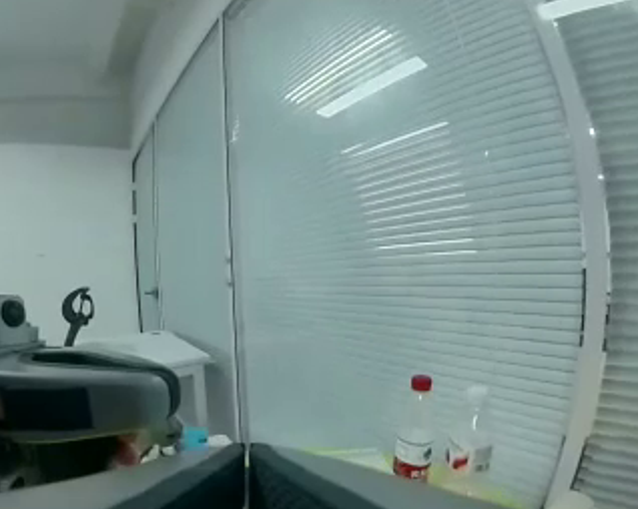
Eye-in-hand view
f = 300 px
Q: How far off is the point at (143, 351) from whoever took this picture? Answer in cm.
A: 128.8 cm
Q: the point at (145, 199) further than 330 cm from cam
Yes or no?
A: no
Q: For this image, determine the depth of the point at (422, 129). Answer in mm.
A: 673 mm
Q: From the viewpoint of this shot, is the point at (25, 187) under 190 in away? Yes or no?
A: yes
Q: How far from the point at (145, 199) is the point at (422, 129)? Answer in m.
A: 2.510 m
